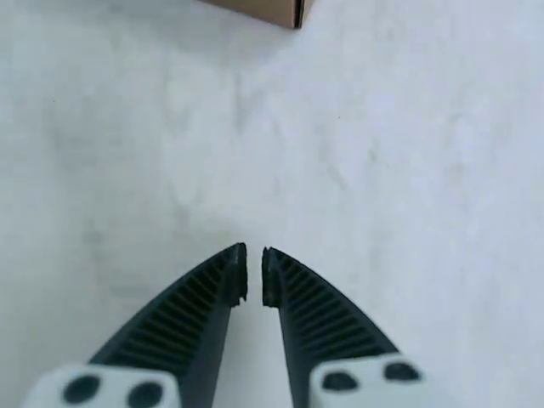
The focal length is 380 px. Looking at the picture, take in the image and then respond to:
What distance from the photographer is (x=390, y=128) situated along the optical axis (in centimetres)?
19.3

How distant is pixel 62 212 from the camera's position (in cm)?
18.4

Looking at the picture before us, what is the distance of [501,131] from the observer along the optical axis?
192mm

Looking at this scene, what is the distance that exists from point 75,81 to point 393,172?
0.553ft

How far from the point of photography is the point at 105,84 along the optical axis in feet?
0.65

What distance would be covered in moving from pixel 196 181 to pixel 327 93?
0.08 m

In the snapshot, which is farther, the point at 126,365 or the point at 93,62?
the point at 93,62

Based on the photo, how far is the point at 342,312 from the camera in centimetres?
10.1

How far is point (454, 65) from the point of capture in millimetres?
199

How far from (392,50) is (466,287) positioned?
0.12 m

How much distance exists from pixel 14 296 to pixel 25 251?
0.069 ft

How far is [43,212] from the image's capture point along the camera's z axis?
18.4cm

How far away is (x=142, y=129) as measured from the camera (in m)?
0.19

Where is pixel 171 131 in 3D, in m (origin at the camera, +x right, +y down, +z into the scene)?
(-0.054, -0.037, 0.192)

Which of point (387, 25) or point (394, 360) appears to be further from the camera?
point (387, 25)

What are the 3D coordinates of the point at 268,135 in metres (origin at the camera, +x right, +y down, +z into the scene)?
(-0.006, -0.035, 0.192)
